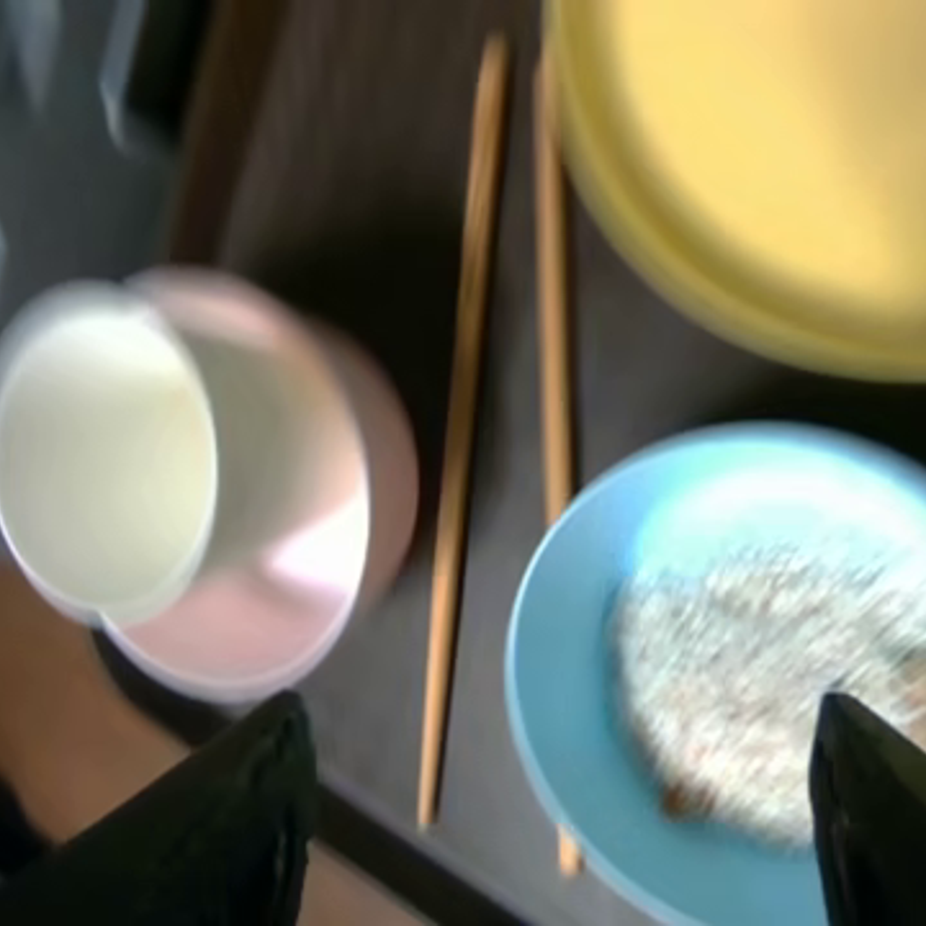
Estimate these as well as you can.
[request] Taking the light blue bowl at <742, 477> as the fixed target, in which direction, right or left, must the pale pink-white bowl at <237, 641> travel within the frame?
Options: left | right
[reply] right
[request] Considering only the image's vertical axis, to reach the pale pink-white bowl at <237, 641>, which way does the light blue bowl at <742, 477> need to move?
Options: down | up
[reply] down
